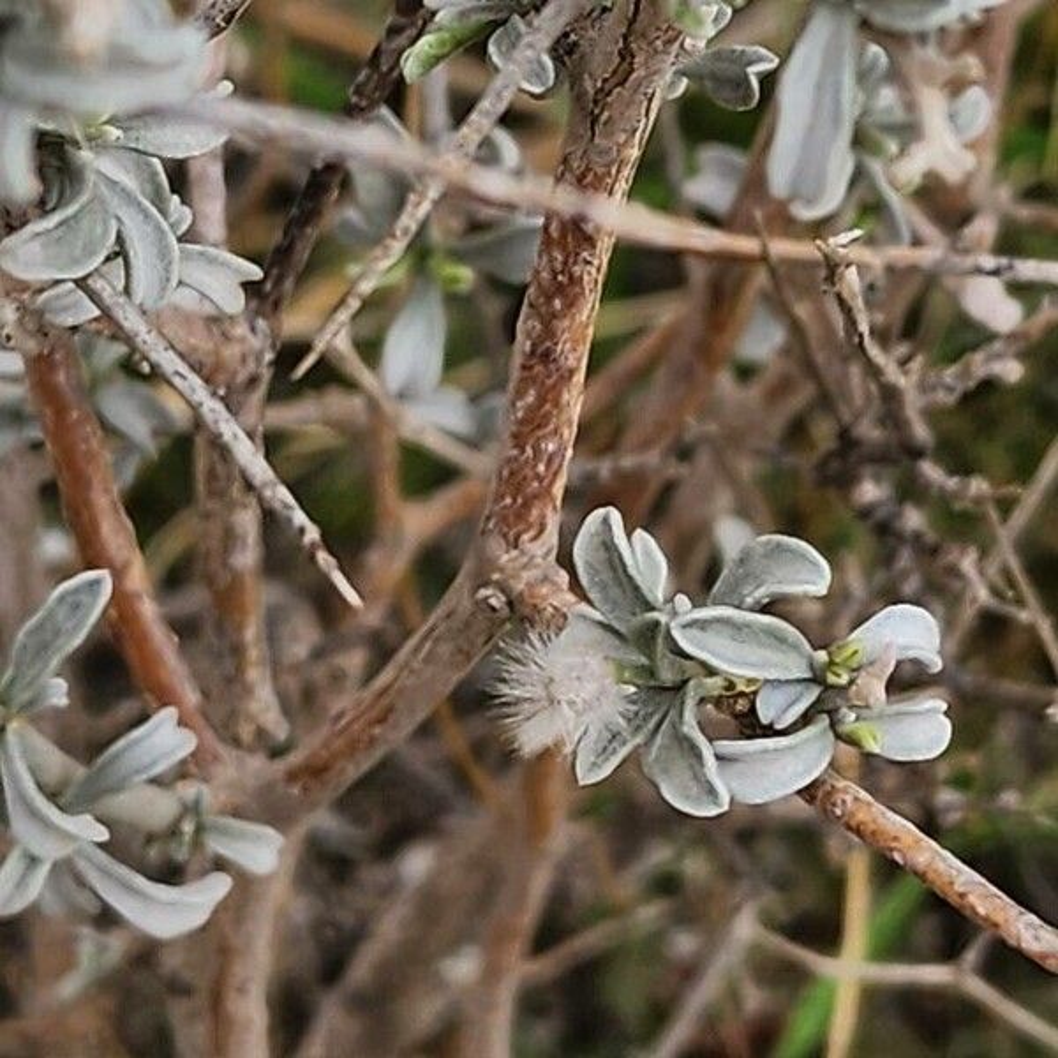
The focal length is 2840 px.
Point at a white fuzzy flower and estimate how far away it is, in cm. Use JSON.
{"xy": [561, 685], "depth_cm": 24.6}
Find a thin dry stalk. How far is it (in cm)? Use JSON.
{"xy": [104, 521], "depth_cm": 28.2}
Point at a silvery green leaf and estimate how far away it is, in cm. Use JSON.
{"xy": [150, 894], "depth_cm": 27.6}
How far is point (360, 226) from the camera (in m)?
0.322
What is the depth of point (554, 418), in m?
0.255
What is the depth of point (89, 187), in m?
0.236
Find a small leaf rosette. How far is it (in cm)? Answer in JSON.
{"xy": [713, 674], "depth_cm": 24.4}
